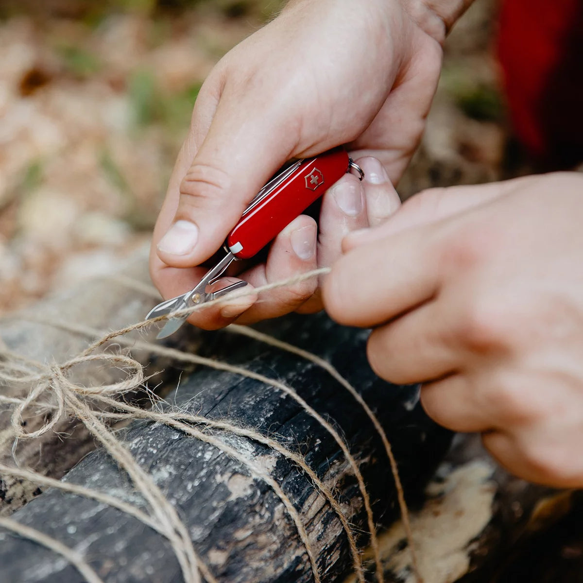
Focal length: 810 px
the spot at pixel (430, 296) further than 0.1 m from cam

Yes.

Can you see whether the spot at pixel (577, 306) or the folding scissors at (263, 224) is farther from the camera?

The folding scissors at (263, 224) is the farther one.

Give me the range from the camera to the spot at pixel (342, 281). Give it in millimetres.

About 241 mm from the camera.

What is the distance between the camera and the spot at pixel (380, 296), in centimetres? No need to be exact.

That's 24 cm.

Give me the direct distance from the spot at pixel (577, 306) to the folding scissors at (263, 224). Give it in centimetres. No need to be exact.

Estimated: 11 cm.

